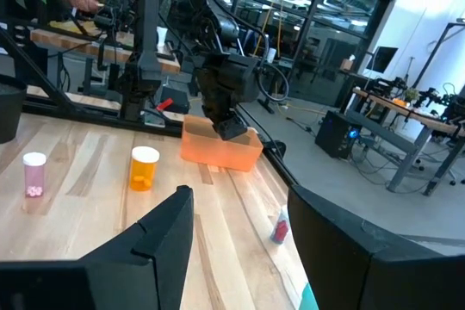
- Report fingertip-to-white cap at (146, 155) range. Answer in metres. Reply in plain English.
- The gap from the gripper tips to the white cap at (146, 155) is around 0.378m.
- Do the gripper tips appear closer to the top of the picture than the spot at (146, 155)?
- No.
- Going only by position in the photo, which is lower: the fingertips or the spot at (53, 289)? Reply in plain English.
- In the photo, the spot at (53, 289) appears lower than the fingertips.
